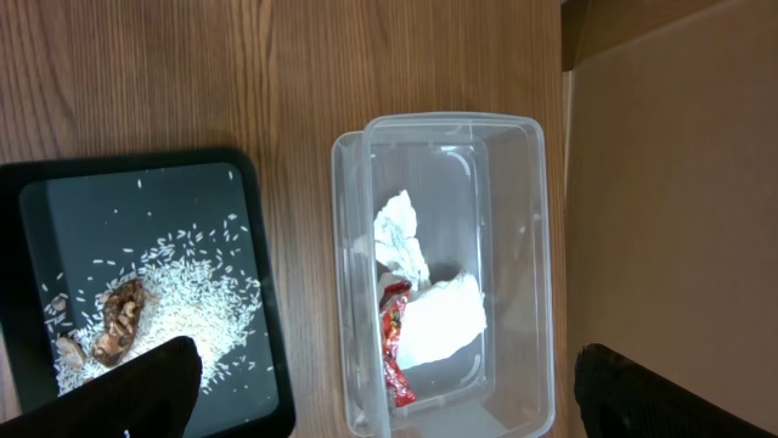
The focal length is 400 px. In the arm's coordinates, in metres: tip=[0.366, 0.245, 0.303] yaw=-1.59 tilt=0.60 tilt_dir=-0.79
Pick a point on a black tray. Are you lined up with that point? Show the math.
Black tray: pixel (57, 212)
Going straight down, the gripper lands at: (250, 244)
Error right in the picture ≈ -0.147 m
Error up in the picture ≈ 0.030 m
Picture right, in the arm's axes = (cos(yaw), sin(yaw)) = (cos(-1.59), sin(-1.59)) = (-0.019, -1.000)
Picture up, in the arm's axes = (-sin(yaw), cos(yaw)) = (1.000, -0.019)
Move = error right · picture right + error up · picture up = -0.147 · (-0.019, -1.000) + 0.030 · (1.000, -0.019) = (0.033, 0.146) m
New position = tip + move = (0.366, 0.245) + (0.033, 0.146) = (0.399, 0.391) m
Distance to move = √(0.033² + 0.146²) = 0.150 m
Lined up (within 0.02 m)? 0.150 ≥ 0.02, so no
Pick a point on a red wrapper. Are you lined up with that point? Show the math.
Red wrapper: pixel (398, 291)
Going straight down, the gripper lands at: (250, 244)
Error right in the picture ≈ 0.129 m
Error up in the picture ≈ -0.045 m
Picture right, in the arm's axes = (cos(yaw), sin(yaw)) = (cos(-1.59), sin(-1.59)) = (-0.019, -1.000)
Picture up, in the arm's axes = (-sin(yaw), cos(yaw)) = (1.000, -0.019)
Move = error right · picture right + error up · picture up = 0.129 · (-0.019, -1.000) + (-0.045) · (1.000, -0.019) = (-0.047, -0.128) m
New position = tip + move = (0.366, 0.245) + (-0.047, -0.128) = (0.319, 0.117) m
Distance to move = √((-0.047)² + (-0.128)²) = 0.136 m
Lined up (within 0.02 m)? 0.136 ≥ 0.02, so no
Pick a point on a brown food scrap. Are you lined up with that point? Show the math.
Brown food scrap: pixel (125, 299)
Going straight down, the gripper lands at: (250, 244)
Error right in the picture ≈ -0.098 m
Error up in the picture ≈ -0.041 m
Picture right, in the arm's axes = (cos(yaw), sin(yaw)) = (cos(-1.59), sin(-1.59)) = (-0.019, -1.000)
Picture up, in the arm's axes = (-sin(yaw), cos(yaw)) = (1.000, -0.019)
Move = error right · picture right + error up · picture up = -0.098 · (-0.019, -1.000) + (-0.041) · (1.000, -0.019) = (-0.039, 0.099) m
New position = tip + move = (0.366, 0.245) + (-0.039, 0.099) = (0.327, 0.344) m
Distance to move = √((-0.039)² + 0.099²) = 0.106 m
Lined up (within 0.02 m)? 0.106 ≥ 0.02, so no
